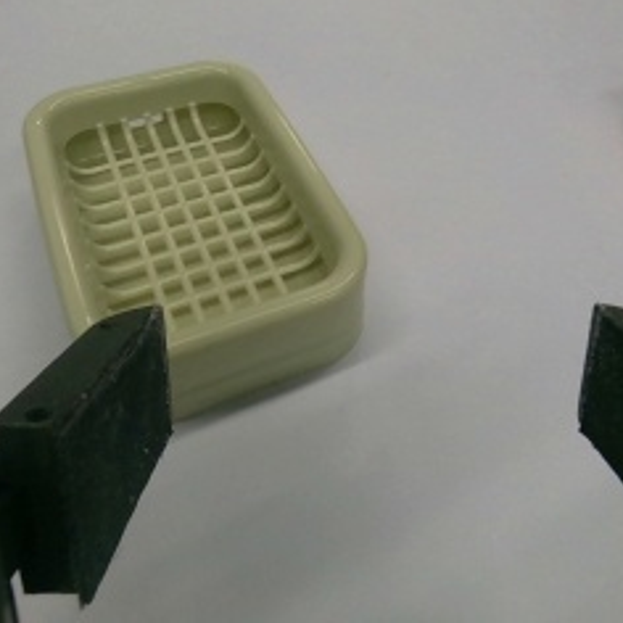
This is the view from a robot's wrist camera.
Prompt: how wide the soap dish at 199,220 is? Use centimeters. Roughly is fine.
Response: 8

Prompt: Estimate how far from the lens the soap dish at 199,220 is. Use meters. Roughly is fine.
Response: 0.19

